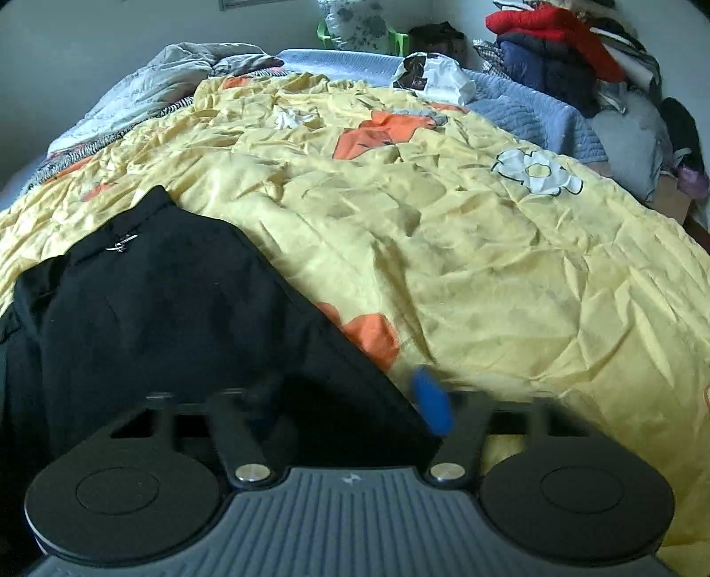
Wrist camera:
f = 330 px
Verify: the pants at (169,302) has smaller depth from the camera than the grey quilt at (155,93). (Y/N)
Y
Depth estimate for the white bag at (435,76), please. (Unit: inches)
22.2 inches
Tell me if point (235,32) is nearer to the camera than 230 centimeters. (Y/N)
Y
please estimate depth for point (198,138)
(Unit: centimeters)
40.7 centimeters
